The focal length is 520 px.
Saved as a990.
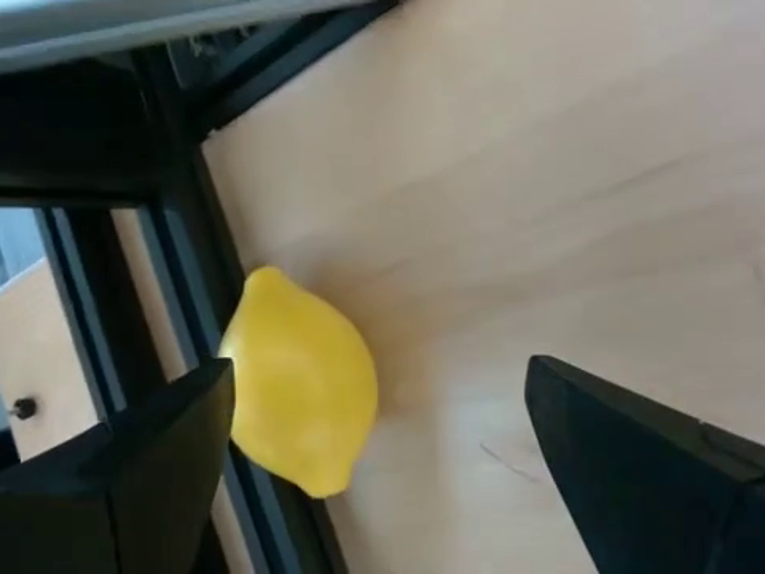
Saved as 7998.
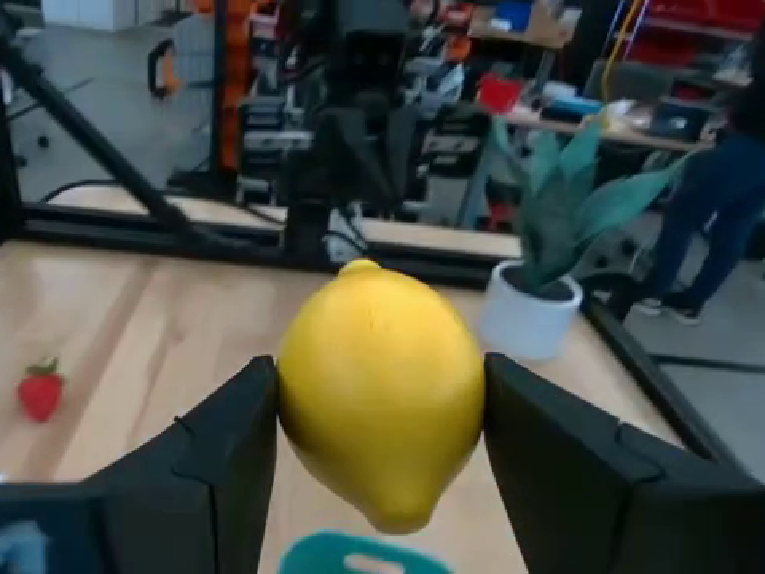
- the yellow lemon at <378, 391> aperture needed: 4 centimetres.
